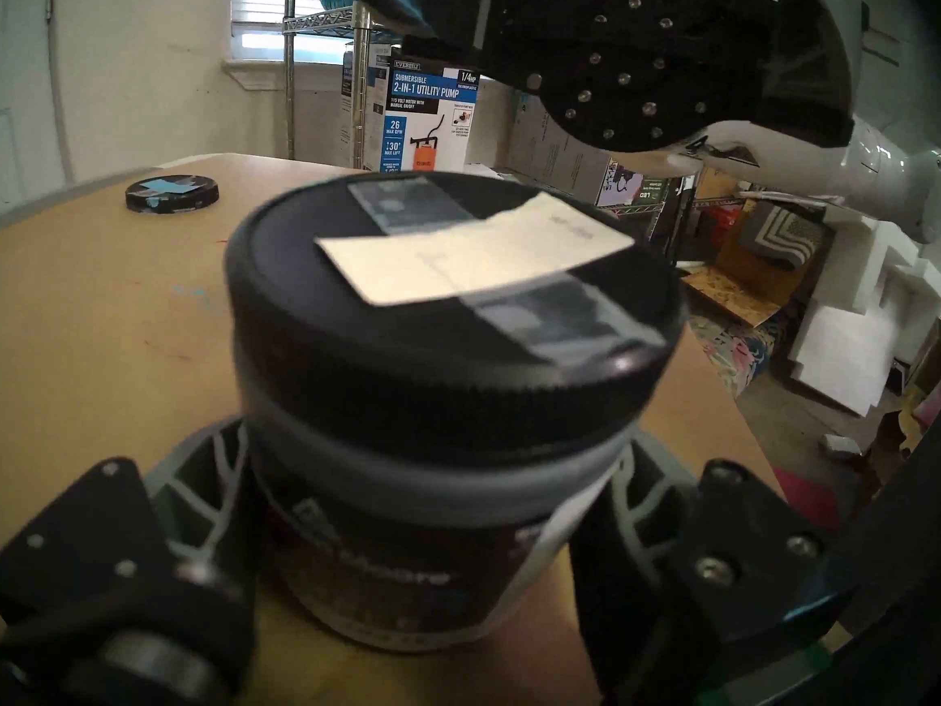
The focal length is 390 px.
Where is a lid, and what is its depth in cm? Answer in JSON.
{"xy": [425, 380], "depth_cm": 4.2}
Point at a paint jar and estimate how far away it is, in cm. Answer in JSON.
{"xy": [436, 444], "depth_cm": 4.6}
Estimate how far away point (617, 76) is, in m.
0.13
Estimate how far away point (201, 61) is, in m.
0.83
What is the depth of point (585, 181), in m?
1.16
